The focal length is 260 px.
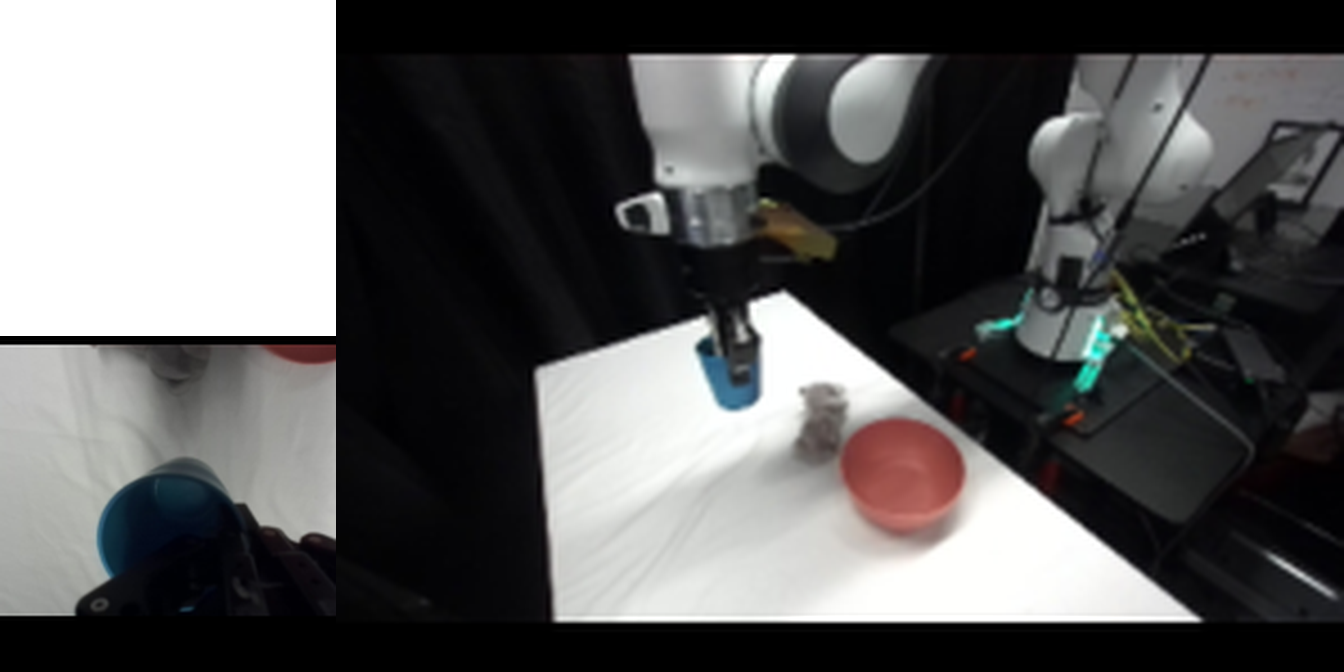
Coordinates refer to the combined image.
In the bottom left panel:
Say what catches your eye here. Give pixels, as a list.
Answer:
- blue cup [158,522]

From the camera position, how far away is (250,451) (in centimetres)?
34.4

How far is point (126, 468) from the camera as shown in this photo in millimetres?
368

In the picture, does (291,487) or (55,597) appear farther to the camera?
(55,597)

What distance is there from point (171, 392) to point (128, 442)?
3.43 inches

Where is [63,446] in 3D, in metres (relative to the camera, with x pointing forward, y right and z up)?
(0.361, -0.141, 0.078)

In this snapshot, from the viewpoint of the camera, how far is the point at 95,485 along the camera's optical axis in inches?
15.07

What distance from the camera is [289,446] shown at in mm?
338

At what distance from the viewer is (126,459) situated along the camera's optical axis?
0.363 metres

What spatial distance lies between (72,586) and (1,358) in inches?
13.76

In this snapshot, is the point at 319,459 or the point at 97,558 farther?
the point at 97,558

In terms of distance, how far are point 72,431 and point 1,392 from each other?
3.72 inches

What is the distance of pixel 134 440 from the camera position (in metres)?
0.350

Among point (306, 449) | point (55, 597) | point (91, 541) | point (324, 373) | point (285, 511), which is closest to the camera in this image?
point (324, 373)

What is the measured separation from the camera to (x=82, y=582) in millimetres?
461

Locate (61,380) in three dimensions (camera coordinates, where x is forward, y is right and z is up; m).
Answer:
(0.324, -0.132, 0.154)

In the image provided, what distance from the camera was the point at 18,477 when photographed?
1.263 ft

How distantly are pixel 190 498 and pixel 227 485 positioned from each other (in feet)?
0.580
